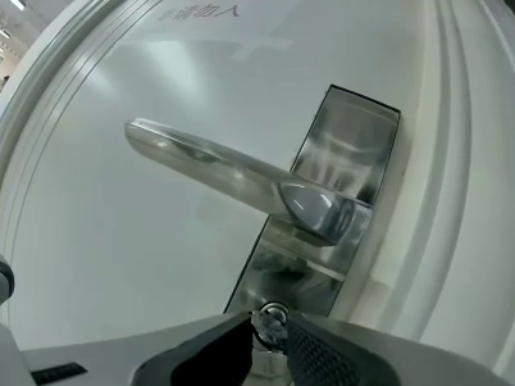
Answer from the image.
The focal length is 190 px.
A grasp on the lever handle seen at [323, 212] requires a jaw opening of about 1.9 cm.
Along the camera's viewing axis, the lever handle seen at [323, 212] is 7.4 cm out.
